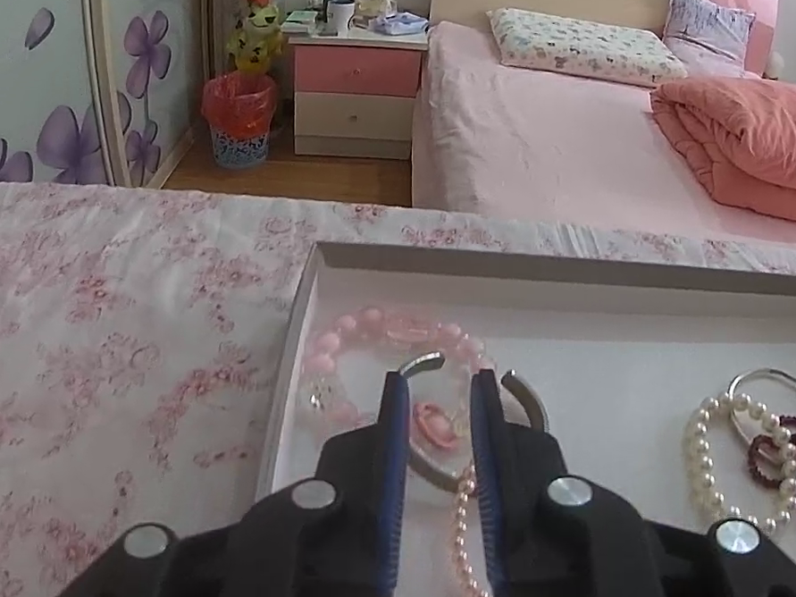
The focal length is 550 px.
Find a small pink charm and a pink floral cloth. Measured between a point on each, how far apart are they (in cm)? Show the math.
Small pink charm: pixel (433, 424), depth ≈ 20.6 cm
Pink floral cloth: pixel (17, 372), depth ≈ 20.1 cm
Gap across the image ≈ 19.9 cm
Depth gap = 20.6 − 20.1 = 0.5 cm
Distance = √(gap across the image² + depth gap²) = √(19.9² + 0.5²) = 19.9 cm
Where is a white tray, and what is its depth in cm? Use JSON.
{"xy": [622, 348], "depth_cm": 26.6}
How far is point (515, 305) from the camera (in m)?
0.27
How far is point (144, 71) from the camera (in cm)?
144.5
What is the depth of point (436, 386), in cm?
22.4
